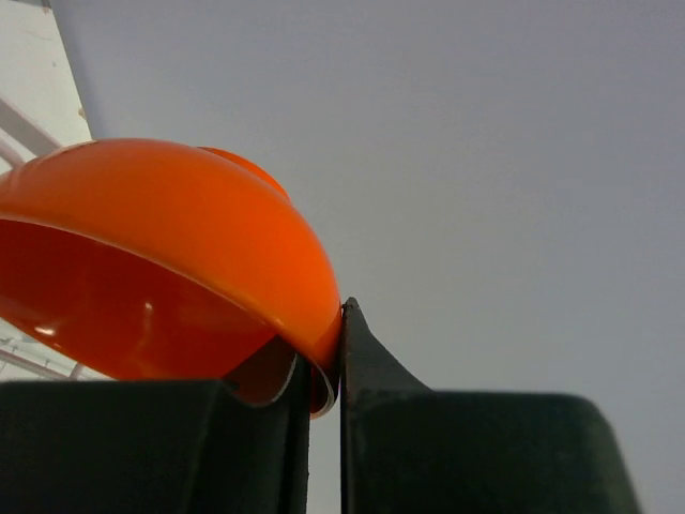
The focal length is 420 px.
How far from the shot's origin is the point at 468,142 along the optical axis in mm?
303

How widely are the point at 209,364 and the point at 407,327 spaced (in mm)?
224

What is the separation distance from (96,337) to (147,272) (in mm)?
31

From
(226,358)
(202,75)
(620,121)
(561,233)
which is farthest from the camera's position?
(202,75)

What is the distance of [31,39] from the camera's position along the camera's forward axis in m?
0.360

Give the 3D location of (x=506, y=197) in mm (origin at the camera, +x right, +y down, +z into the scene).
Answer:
(118, -47, 312)

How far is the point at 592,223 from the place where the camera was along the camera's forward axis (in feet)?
0.984

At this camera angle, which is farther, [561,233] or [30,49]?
[30,49]

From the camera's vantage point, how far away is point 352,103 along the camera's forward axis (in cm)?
31.3

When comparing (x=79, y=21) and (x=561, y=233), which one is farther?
(x=79, y=21)

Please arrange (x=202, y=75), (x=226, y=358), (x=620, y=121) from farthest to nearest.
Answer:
(x=202, y=75)
(x=620, y=121)
(x=226, y=358)

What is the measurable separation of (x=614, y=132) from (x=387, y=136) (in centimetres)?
15.3

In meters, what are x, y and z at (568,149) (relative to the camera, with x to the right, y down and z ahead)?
(0.152, -0.077, 0.287)

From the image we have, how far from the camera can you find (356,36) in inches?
11.60

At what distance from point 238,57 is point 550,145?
251 mm

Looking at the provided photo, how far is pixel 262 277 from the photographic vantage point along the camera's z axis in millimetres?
98

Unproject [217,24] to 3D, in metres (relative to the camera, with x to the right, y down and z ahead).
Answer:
(-0.107, -0.192, 0.336)

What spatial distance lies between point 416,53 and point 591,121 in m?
0.126

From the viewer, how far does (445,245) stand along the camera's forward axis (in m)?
0.337

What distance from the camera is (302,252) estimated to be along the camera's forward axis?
113 mm

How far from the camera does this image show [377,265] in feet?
1.166

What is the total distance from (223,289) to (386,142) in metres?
0.252

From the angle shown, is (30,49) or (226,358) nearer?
(226,358)
